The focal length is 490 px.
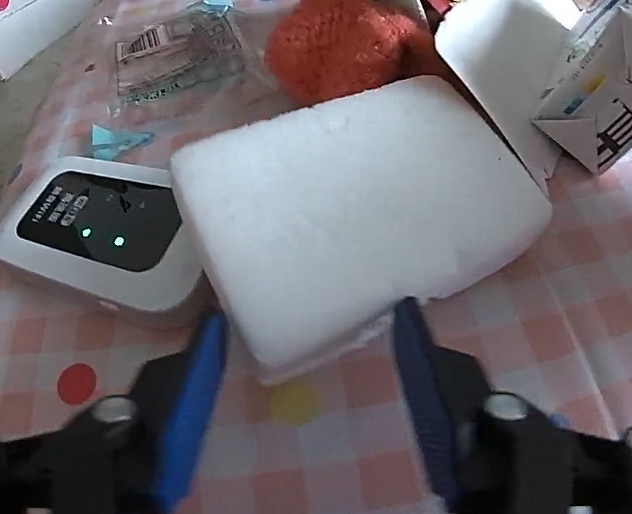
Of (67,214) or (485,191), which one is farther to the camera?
(67,214)

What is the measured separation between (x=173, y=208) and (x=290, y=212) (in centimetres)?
5.5

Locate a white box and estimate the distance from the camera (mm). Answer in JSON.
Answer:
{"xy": [507, 40], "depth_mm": 183}

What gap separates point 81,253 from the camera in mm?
151

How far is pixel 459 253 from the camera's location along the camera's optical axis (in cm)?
12.7

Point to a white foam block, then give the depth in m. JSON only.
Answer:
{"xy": [358, 206], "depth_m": 0.127}

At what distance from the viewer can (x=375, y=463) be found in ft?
0.400

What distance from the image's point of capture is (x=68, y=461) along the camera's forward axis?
6.4 cm

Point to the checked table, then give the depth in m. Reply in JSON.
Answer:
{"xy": [586, 355], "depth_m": 0.133}

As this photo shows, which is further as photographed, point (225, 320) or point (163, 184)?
point (163, 184)

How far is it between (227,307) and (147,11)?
291 millimetres

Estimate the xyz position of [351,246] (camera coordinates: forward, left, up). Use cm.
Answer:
(12.2, -0.9, 0.3)

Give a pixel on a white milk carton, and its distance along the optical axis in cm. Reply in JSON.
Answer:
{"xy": [618, 87], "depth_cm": 14.4}

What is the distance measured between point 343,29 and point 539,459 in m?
0.162

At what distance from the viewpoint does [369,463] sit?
0.122 metres

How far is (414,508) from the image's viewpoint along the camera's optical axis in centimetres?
11.4

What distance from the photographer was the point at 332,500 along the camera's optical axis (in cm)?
11.7

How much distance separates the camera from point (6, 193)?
207mm

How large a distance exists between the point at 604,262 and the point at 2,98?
1389 mm

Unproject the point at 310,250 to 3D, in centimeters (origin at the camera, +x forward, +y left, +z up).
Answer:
(12.0, 0.1, 0.2)

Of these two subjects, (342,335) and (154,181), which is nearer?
(342,335)

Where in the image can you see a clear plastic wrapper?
(176, 56)
